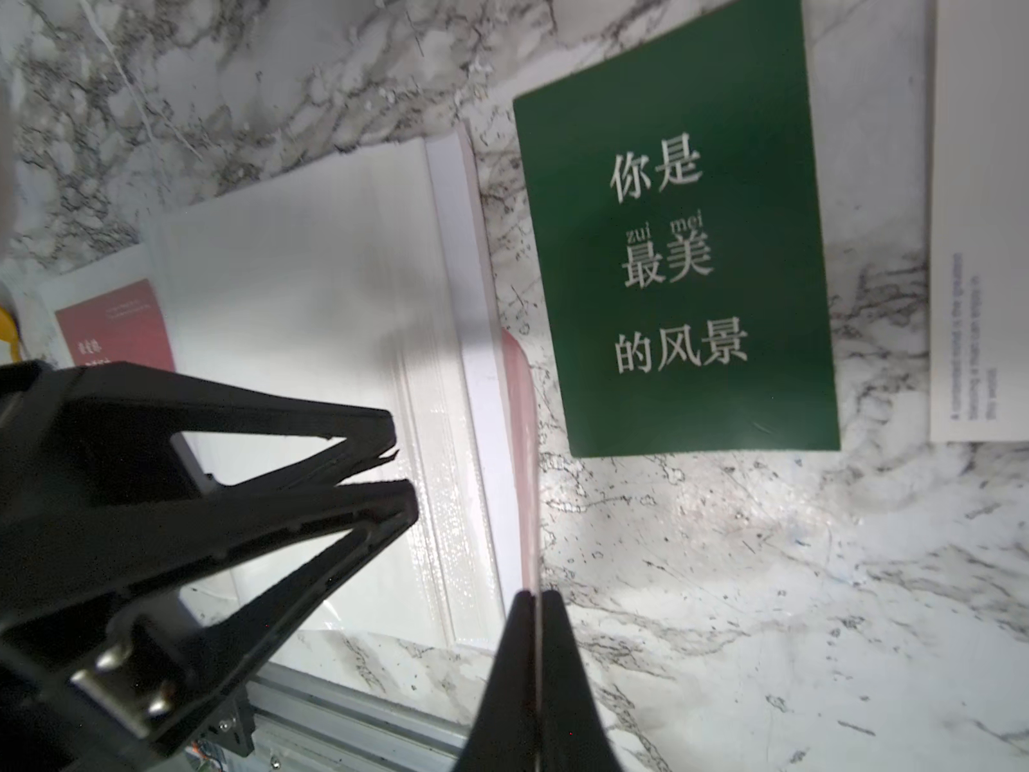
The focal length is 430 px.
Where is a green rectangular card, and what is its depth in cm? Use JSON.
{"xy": [667, 154], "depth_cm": 15.5}
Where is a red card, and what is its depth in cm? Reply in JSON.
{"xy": [114, 325], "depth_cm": 31.0}
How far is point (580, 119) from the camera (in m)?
0.165
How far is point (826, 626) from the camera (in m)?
0.162
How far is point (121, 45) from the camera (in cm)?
26.9
